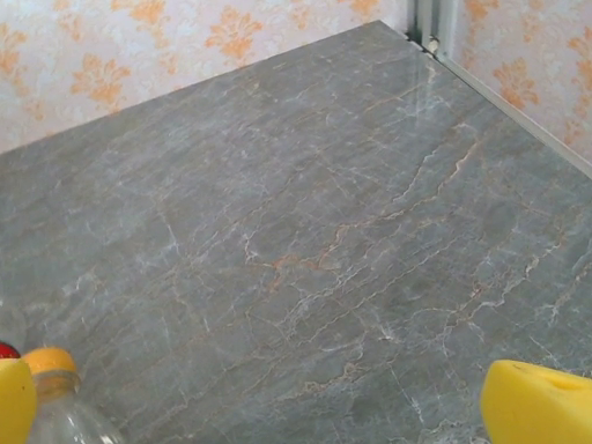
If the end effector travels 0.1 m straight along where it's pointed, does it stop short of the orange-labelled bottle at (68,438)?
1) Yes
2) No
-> 2) No
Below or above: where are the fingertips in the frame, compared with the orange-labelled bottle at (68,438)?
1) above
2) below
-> 1) above
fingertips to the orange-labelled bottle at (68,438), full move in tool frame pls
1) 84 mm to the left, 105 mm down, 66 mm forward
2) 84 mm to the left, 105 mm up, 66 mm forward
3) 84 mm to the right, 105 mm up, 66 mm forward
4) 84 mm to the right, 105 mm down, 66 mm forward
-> 1) 84 mm to the left, 105 mm down, 66 mm forward
